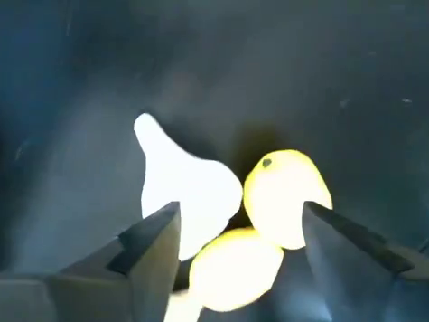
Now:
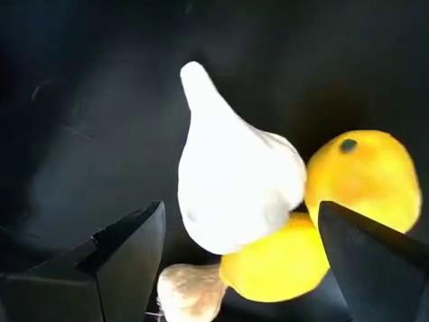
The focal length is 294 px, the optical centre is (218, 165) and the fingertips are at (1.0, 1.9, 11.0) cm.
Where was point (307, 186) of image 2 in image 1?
[244, 198]
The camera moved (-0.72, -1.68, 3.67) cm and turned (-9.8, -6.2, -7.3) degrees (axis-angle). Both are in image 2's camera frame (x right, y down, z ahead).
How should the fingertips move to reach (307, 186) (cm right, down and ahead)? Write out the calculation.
Same point in image 1: (244, 198)
Lens distortion: small
Corrected for the turn = (244, 198) rotated by (9.8, 6.2, 7.3) degrees = (275, 153)
Disparity in y = 153 - 186 = -33 px
Pixels from centre = 153 - 165 = -12 px
Depth = (focal length × move down - pixels from centre × move ahead) / disparity = (294 × (-1.68) - (-12) × 3.67) / (-33) = (-493.92 - (-44.04)) / (-33) = -449.88 / (-33) = 13.6 cm
Right of the camera = (x - centre x) × depth / focal length = (307 - 218) × 13.6 / 294 = 4.1 cm
Down from the camera = (y - centre y) × depth / focal length = (186 - 165) × 13.6 / 294 = 1.0 cm
From the fingertips = (right, down, depth) - fingertips = (4.1, 1.0, 13.6) - (1.0, 1.9, 11.0) = (3.1, -0.9, 2.6) cm
Between the fingers? no
